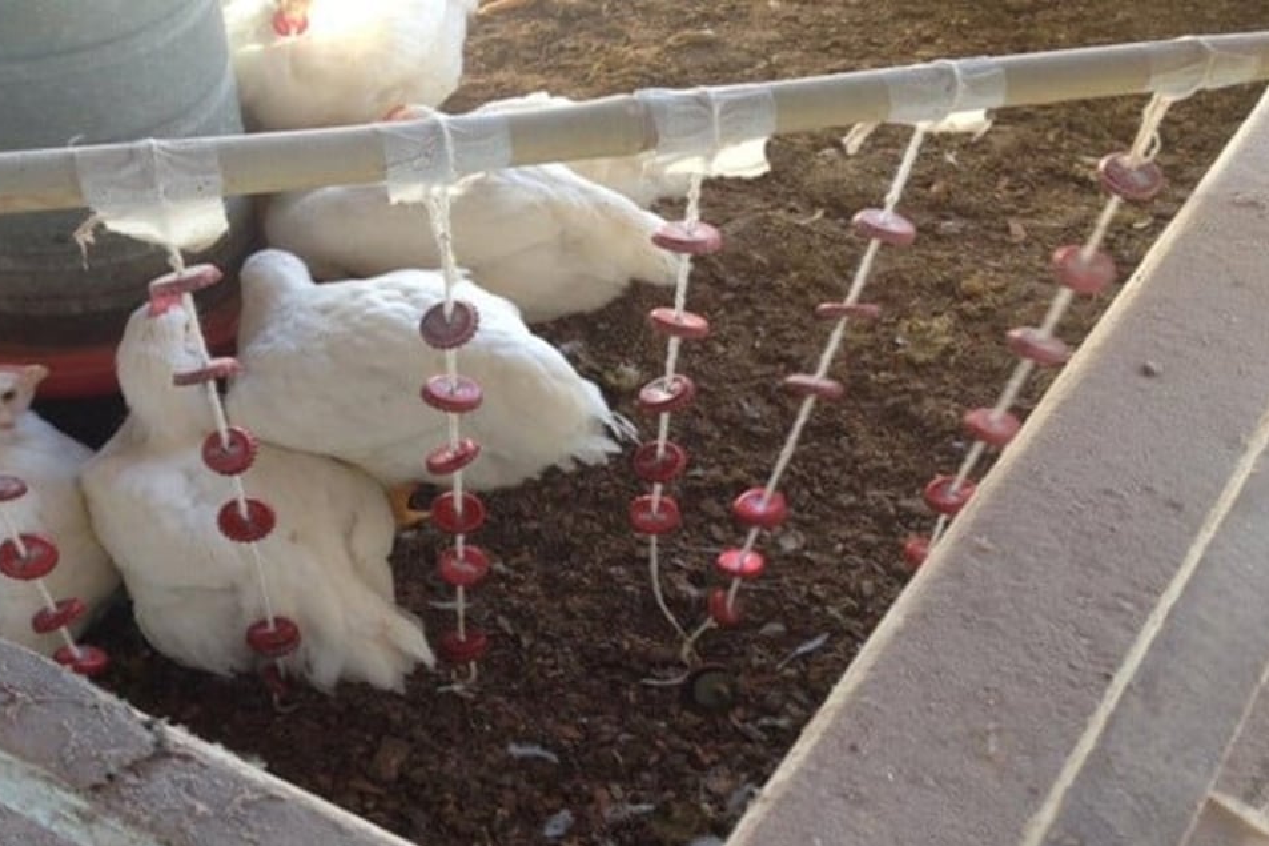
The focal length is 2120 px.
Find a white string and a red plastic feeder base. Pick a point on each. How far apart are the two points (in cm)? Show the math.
White string: at (450, 359), depth ≈ 125.6 cm
Red plastic feeder base: at (68, 360), depth ≈ 170.6 cm
Offset across the image ≈ 32.5 cm
Depth offset = 170.6 - 125.6 = 45.0 cm
Total distance = √(offset across the image² + depth offset²) = √(32.5² + 45.0²) = 55.5 cm
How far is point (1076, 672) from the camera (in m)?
1.20
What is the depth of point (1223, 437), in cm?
131.3
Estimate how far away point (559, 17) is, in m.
2.26
